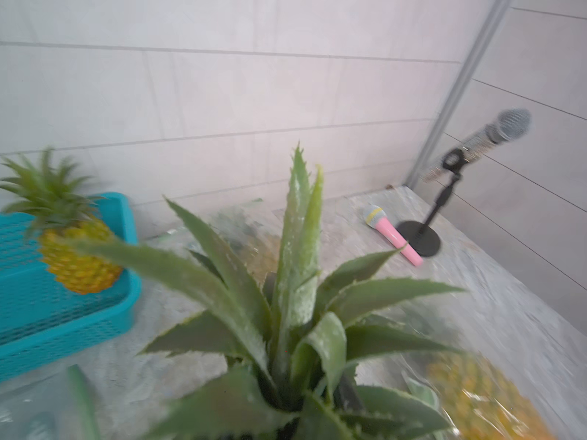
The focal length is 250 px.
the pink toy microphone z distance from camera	593mm
